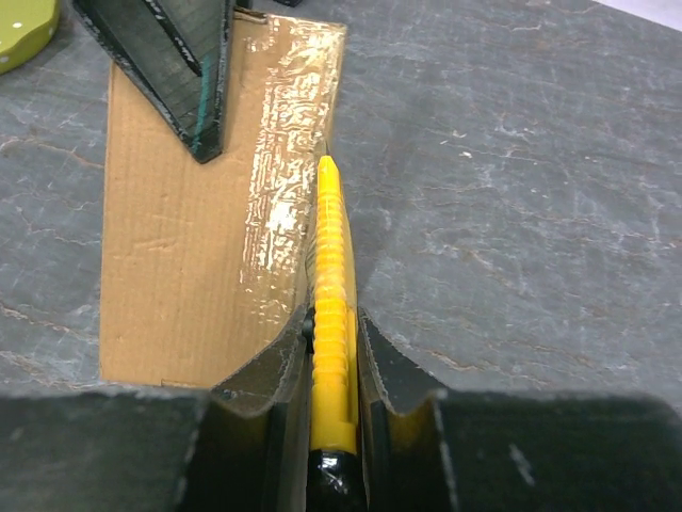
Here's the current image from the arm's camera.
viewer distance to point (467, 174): 0.36 meters
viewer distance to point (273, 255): 0.21 meters
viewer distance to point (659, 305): 0.31 meters
